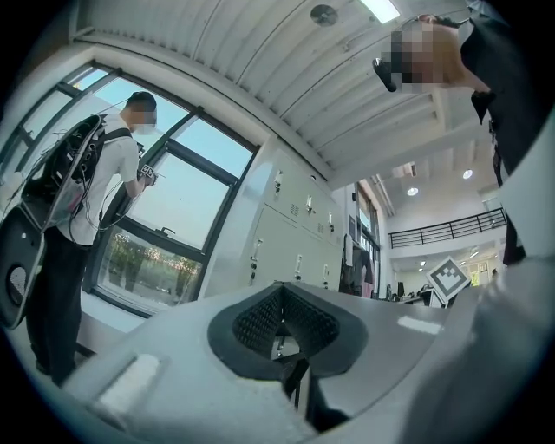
Say whether pixel (226, 173) is located less than 83 centimetres from the camera that shot this.
[1] Yes [2] No
2
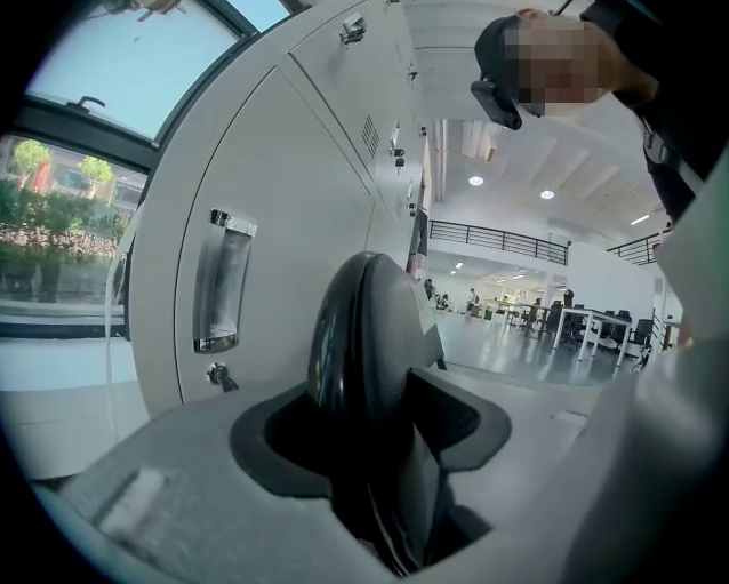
Say whether pixel (512, 269) is located less than 400 centimetres from the camera that shot this.
[1] Yes [2] No
2
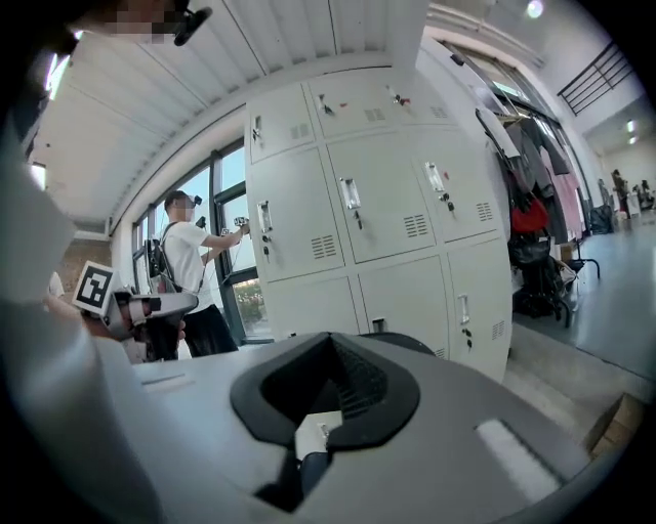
Say whether pixel (263, 257) is located less than 90 centimetres from the camera that shot this.
[1] No [2] Yes
2
